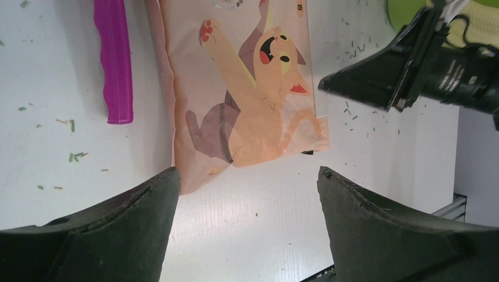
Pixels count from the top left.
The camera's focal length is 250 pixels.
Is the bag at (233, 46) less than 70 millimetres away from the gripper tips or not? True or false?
False

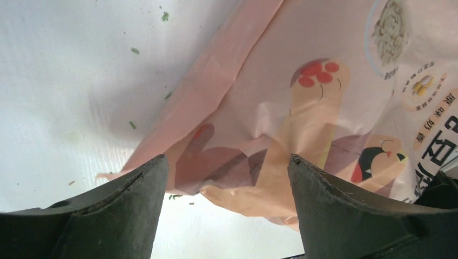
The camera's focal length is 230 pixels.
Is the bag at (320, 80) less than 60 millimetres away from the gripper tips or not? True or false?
False

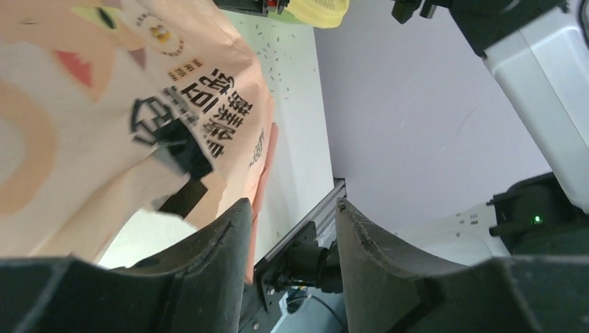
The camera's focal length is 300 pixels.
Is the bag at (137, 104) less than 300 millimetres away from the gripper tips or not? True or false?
True

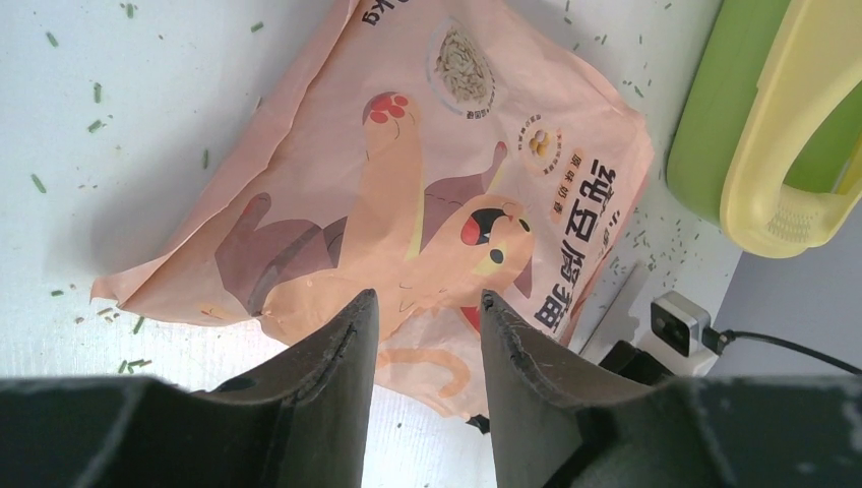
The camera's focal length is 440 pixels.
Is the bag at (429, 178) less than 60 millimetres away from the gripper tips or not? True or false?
False

